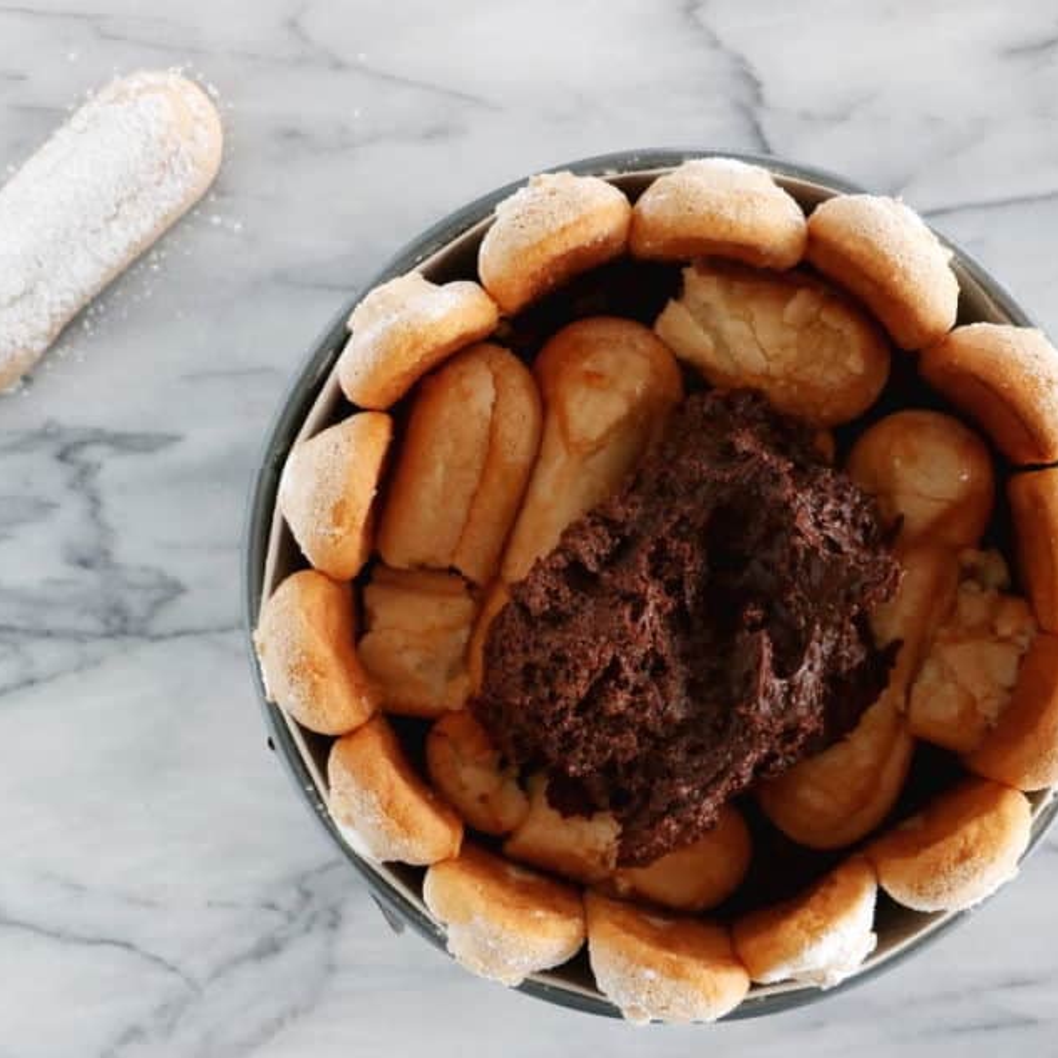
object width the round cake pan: 201 millimetres
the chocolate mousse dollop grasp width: 98 millimetres
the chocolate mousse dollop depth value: 557 millimetres
